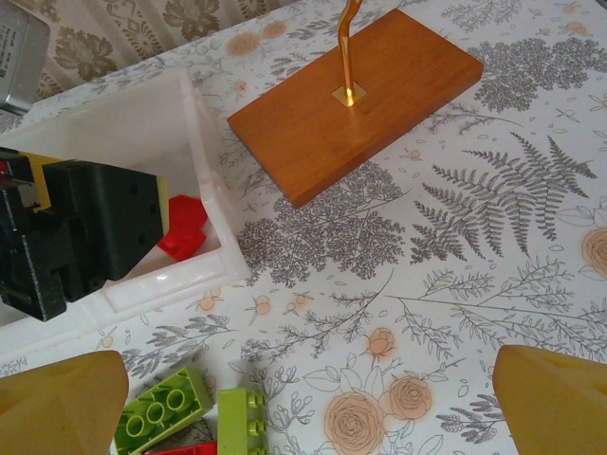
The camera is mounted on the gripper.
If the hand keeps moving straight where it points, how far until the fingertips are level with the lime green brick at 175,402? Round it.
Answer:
0.11 metres
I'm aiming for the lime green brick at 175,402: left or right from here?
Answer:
left
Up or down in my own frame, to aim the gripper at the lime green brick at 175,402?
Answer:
down
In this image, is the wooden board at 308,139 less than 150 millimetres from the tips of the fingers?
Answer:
no
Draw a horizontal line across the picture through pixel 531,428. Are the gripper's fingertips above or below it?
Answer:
above
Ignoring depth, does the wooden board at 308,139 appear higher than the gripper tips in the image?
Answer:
yes
